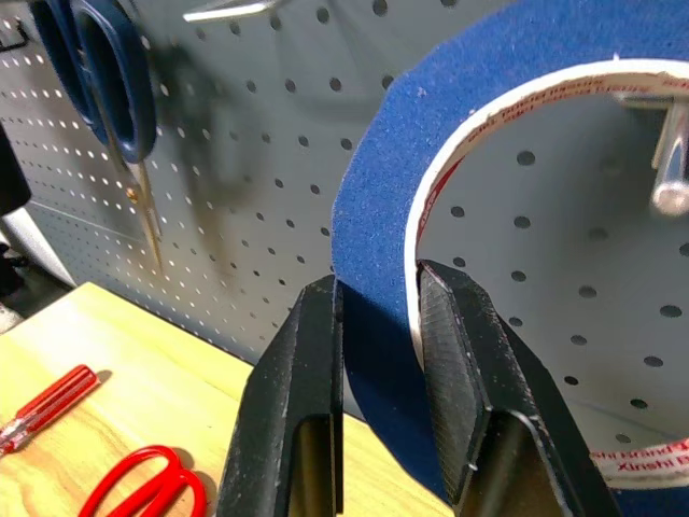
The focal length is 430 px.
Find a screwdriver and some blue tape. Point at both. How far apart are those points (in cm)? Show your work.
Screwdriver: at (70, 388), depth ≈ 38.0 cm
Blue tape: at (536, 38), depth ≈ 8.4 cm
Offset in the image plane ≈ 32.8 cm
Depth offset = 38.0 − 8.4 = 29.6 cm
Distance = √(offset in the image plane² + depth offset²) = √(32.8² + 29.6²) = 44.2 cm
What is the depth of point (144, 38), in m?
0.221
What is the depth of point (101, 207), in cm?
40.1
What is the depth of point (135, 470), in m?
0.309
